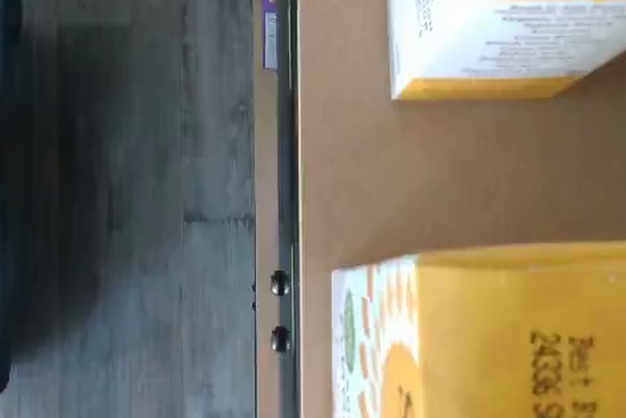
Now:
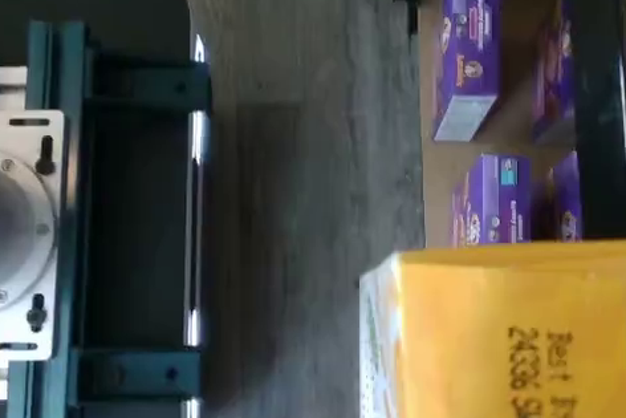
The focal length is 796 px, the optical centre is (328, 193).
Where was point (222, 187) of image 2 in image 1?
[40, 114]
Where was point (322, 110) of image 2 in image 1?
[153, 34]
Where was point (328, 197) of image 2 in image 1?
[157, 126]
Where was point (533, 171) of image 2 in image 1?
hidden
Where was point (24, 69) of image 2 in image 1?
out of view
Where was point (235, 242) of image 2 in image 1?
[55, 173]
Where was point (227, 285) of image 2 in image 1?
[46, 219]
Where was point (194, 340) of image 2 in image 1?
out of view
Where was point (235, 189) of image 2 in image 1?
[55, 116]
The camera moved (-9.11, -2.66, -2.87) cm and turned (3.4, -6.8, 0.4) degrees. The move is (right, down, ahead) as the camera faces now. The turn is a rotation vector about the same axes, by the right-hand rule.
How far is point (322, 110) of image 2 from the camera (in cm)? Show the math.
Match in image 1: (153, 34)
Lens distortion: small
With the camera's turn undone = (153, 34) rotated by (-3.4, 6.8, -0.4) degrees = (250, 86)
Shift in x = 250 − 322 = -72 px
Pixels from centre = 250 − 328 = -78 px
Depth = (focal length × move right − pixels from centre × move ahead) ÷ shift = (796 × (-9.11) − (-78) × (-2.87)) ÷ (-72) = (-7251.56 − 223.86) ÷ (-72) = -7475.42 ÷ (-72) = 103.8 cm
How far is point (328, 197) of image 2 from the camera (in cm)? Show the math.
Match in image 1: (157, 126)
Lens distortion: small
With the camera's turn undone = (157, 126) rotated by (-3.4, 6.8, -0.4) degrees = (254, 175)
Shift in x = 254 − 328 = -74 px
Pixels from centre = 254 − 328 = -74 px
Depth = (focal length × move right − pixels from centre × move ahead) ÷ shift = (796 × (-9.11) − (-74) × (-2.87)) ÷ (-74) = (-7251.56 − 212.38) ÷ (-74) = -7463.94 ÷ (-74) = 100.9 cm
